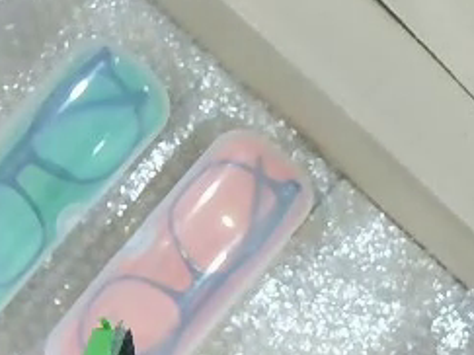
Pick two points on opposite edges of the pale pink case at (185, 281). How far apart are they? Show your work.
Actual span ≈ 6.4 cm
Opposite edges: (133, 235), (224, 315)
Span in the image = √((224 - 133)² + (315 - 235)²) = 121 px
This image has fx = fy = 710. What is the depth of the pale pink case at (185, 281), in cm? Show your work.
Depth = focal length · actual span / span in the image = 710 · 6.4 / 121 = 37.6 cm
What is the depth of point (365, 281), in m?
0.380
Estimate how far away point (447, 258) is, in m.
0.367
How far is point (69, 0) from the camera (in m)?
0.362
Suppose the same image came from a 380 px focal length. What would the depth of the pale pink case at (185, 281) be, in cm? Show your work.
Depth = focal length · actual span / span in the image = 380 · 6.4 / 121 = 20.1 cm
